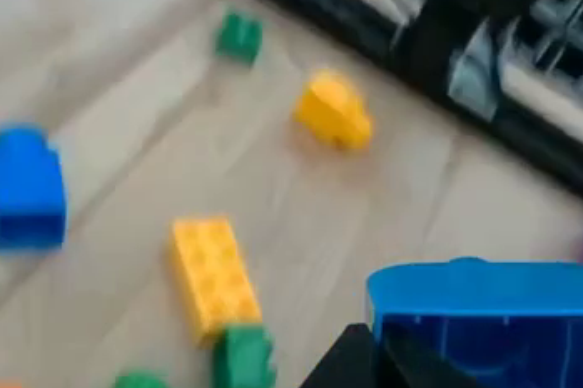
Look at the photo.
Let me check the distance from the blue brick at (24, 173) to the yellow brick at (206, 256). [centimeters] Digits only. 9.4
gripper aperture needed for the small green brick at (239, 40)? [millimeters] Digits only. 31
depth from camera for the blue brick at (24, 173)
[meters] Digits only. 0.254
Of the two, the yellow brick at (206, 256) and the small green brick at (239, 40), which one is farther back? small green brick
